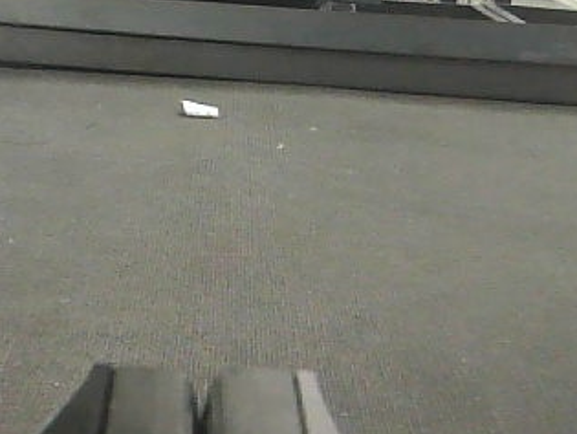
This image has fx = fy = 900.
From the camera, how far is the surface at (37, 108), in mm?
~802 millimetres

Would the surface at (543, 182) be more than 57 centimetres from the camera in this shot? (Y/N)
Y

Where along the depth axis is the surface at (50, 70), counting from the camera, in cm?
~95.1 centimetres

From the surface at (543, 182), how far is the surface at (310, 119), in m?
~0.219 metres

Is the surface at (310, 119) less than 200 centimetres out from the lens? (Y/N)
Y

